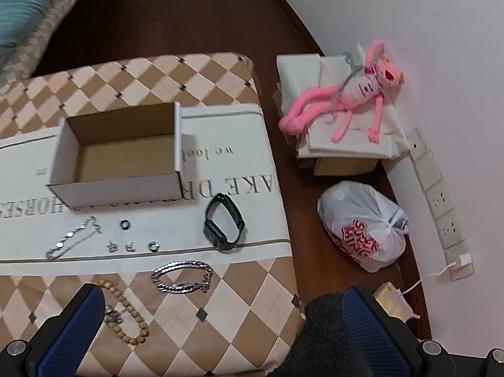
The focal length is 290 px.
(1) If the picture were reflected across its vertical centre line, is the pink plush toy then to the left or right of the black smartwatch?
Solution: left
(2) The arm must reach the black smartwatch, starting from the pink plush toy; which direction across the image is that, right or left?
Solution: left
(3) Would the centre of the photo get closer to the cardboard box @ (115, 156) if the cardboard box @ (115, 156) were nudged slightly rightward?
Solution: yes
(4) Would tapping the cardboard box @ (115, 156) from the left move it closer to the middle of the image?
Solution: yes
(5) In a nearest-first ordering of the pink plush toy and the black smartwatch by distance from the camera, would placing the black smartwatch second be wrong or correct?
Solution: wrong
